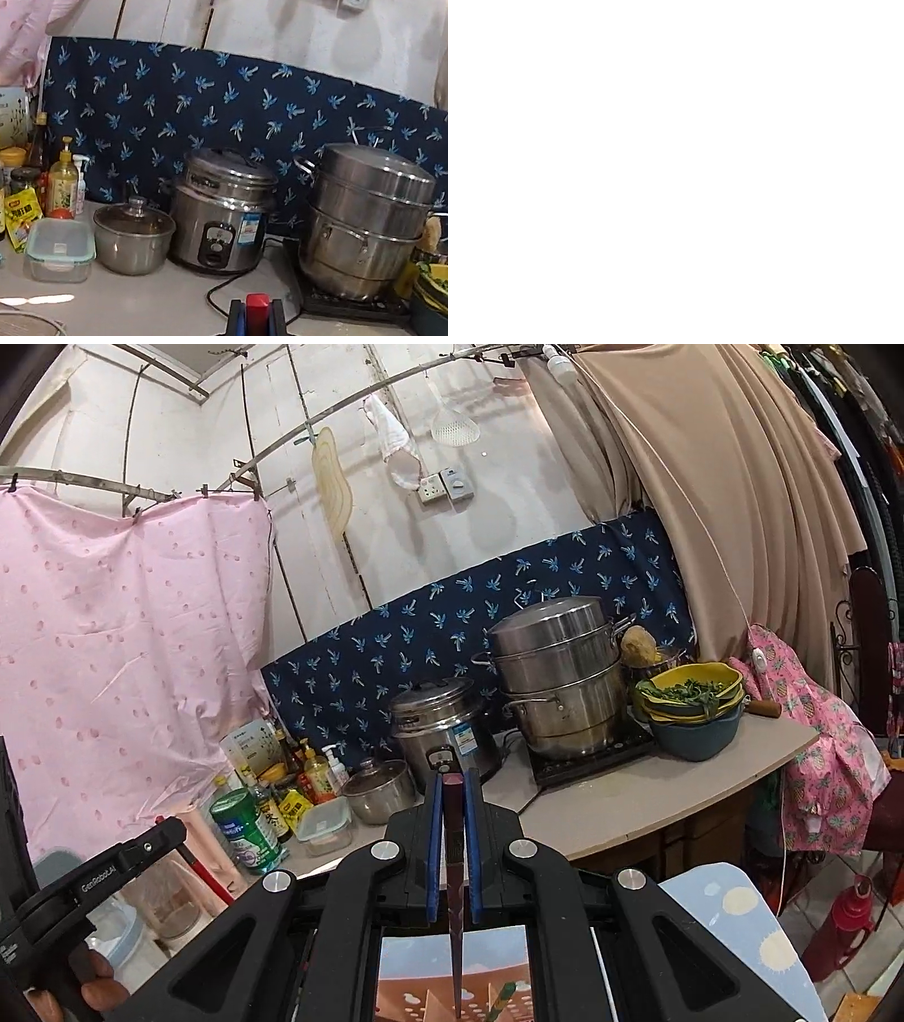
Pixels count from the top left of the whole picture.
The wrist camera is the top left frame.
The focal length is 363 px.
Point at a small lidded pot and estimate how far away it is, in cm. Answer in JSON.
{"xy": [134, 234], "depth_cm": 72.3}
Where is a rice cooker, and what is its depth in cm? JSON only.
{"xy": [222, 222], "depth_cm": 79.1}
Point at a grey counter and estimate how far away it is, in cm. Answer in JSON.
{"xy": [160, 309], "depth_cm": 66.9}
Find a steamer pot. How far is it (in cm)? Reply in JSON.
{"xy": [363, 222], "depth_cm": 72.6}
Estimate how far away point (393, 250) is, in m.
0.744
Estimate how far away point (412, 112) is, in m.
1.025
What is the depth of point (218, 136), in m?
1.016
